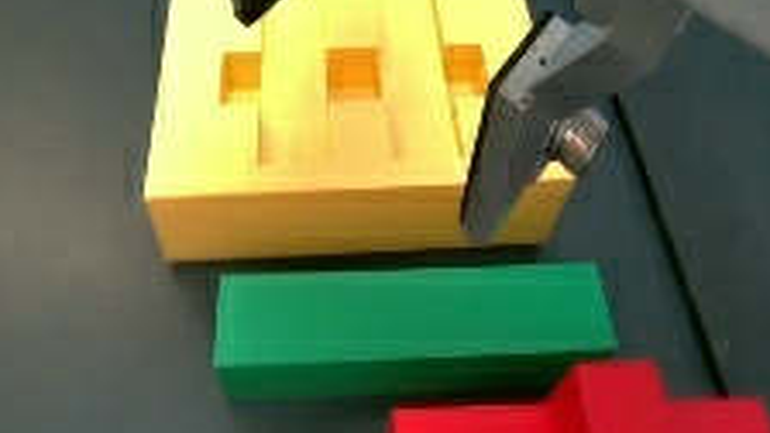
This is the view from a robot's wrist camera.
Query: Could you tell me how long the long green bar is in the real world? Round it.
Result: around 20 cm
